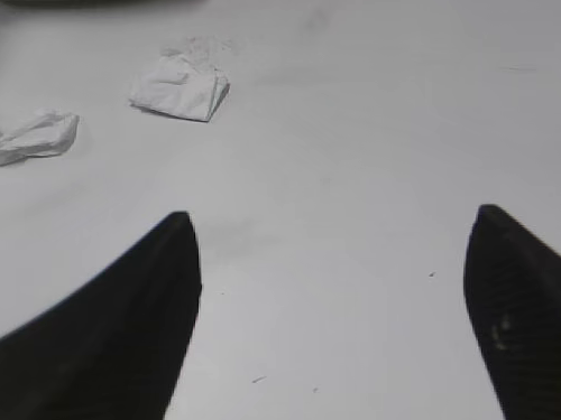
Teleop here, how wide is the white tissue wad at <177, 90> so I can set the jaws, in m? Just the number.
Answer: 0.062
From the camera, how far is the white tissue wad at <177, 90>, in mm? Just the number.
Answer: 423
